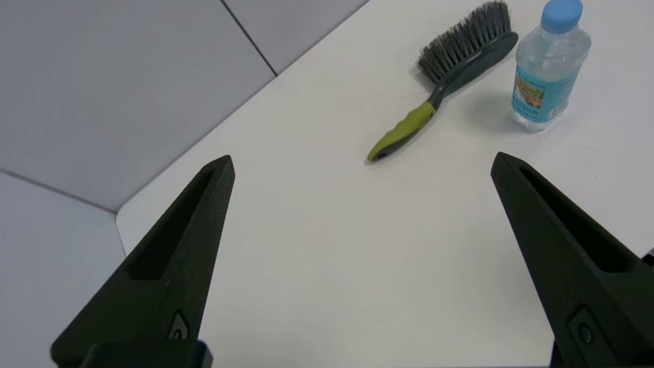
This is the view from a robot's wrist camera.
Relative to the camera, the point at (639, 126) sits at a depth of 0.402 m.
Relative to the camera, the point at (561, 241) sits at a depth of 0.082 m.
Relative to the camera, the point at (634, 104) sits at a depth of 0.414 m.
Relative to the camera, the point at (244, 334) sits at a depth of 0.486 m.
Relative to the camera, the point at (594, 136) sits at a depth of 0.417 m.
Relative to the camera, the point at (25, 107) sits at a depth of 0.481 m.
